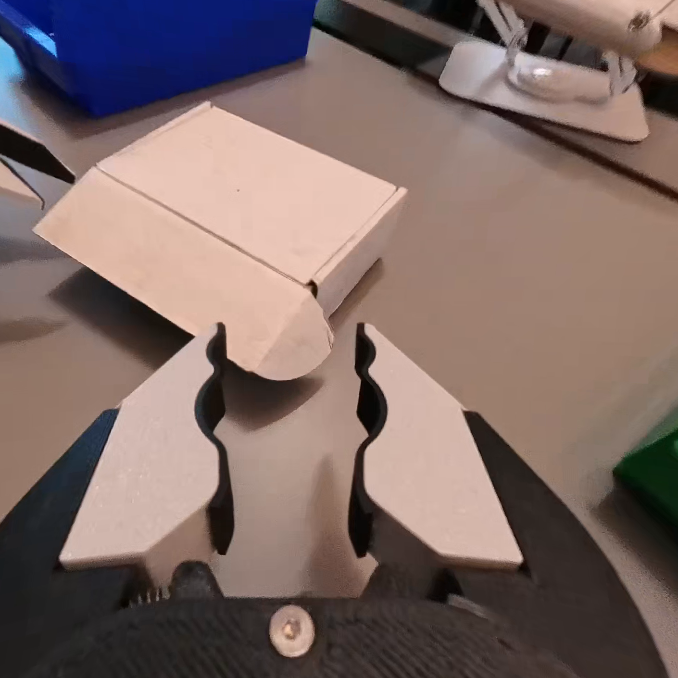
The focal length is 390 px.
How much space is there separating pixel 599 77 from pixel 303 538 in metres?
0.637

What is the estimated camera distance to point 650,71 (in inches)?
13.85

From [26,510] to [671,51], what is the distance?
0.478 metres

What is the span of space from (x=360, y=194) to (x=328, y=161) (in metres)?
0.035

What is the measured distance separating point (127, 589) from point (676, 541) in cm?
25.3

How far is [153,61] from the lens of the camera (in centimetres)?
34.2

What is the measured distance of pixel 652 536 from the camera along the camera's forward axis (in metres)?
0.205

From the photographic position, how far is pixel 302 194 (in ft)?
0.756

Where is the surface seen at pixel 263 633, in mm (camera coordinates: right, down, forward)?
(-10, 38, 46)

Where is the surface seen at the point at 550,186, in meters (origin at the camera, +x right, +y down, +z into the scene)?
(0.184, -0.135, 0.385)

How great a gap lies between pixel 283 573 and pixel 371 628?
0.132 meters

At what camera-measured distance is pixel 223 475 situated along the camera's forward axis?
7.2 cm

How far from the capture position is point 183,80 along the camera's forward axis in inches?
14.76

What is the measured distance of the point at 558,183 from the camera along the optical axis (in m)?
0.390

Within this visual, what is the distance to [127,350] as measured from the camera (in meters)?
0.208

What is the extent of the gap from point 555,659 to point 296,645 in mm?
34

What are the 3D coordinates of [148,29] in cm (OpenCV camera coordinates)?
(-16.4, -25.9, 32.2)

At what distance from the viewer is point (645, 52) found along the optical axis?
0.348 meters
